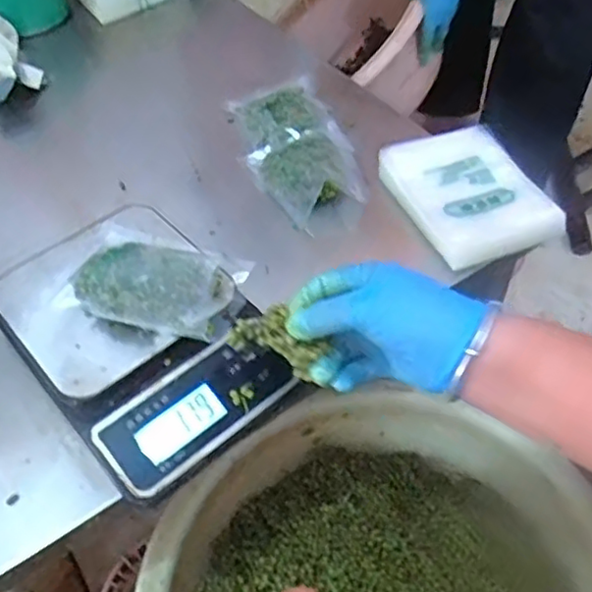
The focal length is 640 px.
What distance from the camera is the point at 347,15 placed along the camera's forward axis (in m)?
1.138

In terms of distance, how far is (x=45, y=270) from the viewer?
491mm

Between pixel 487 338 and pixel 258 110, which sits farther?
pixel 258 110

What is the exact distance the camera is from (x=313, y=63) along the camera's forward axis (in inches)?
27.80

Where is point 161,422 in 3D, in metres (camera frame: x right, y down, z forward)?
(-0.091, 0.086, 0.438)

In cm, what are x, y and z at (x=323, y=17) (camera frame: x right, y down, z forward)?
(4.9, -49.7, 114.9)

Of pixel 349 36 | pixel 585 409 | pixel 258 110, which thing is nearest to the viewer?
pixel 585 409

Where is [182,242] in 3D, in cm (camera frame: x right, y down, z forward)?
(-8.8, -4.2, 49.8)

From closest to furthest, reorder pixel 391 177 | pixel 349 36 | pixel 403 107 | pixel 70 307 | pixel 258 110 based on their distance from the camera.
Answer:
pixel 70 307 → pixel 391 177 → pixel 258 110 → pixel 403 107 → pixel 349 36

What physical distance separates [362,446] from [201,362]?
243 mm

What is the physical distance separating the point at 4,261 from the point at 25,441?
0.616 ft

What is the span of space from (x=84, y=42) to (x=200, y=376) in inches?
21.96

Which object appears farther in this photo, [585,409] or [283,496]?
[283,496]

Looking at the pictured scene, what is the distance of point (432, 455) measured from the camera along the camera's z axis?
63.3 centimetres

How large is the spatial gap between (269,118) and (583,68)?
2.133 ft

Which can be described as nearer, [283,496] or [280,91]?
[283,496]

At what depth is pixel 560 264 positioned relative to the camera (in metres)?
1.116

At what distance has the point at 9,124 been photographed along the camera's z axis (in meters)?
0.720

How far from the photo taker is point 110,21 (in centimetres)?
83.8

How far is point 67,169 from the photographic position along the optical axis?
0.670 metres

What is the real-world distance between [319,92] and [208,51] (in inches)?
6.65

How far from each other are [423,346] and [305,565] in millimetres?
269

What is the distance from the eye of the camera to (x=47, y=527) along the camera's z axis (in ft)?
1.379
